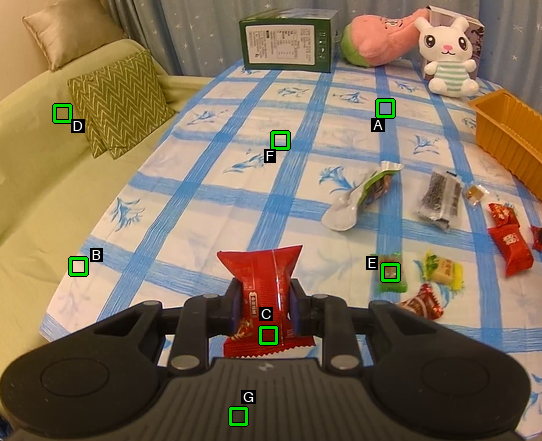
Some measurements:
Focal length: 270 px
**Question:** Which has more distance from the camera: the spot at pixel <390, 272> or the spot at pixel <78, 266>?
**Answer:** the spot at pixel <78, 266>

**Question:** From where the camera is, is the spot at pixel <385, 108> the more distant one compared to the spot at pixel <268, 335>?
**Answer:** yes

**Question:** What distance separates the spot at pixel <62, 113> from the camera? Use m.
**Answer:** ~0.827 meters

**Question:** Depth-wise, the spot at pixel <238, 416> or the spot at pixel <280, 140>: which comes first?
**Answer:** the spot at pixel <238, 416>

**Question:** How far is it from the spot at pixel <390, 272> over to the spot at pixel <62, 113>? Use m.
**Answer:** ~1.246 meters

